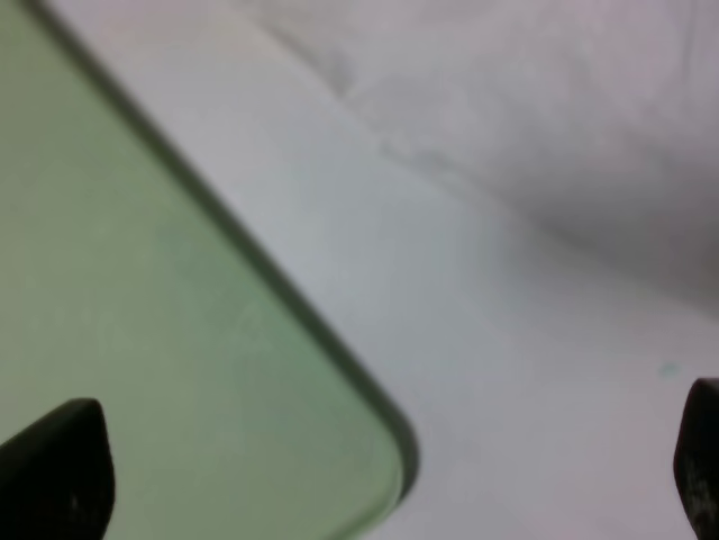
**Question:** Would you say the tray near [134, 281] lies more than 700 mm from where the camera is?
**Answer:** no

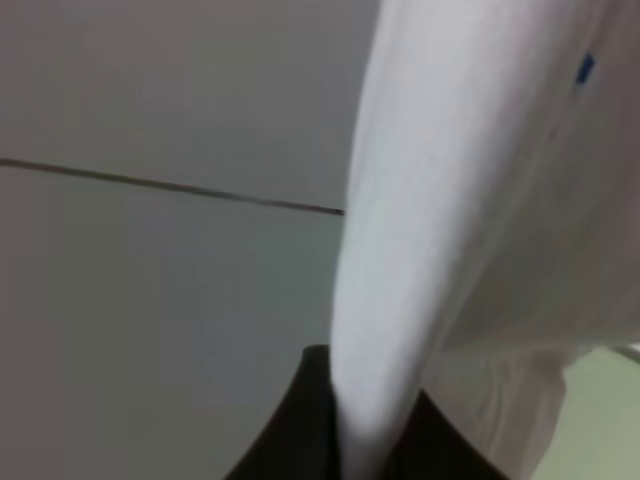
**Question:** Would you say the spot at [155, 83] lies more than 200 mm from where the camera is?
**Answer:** yes

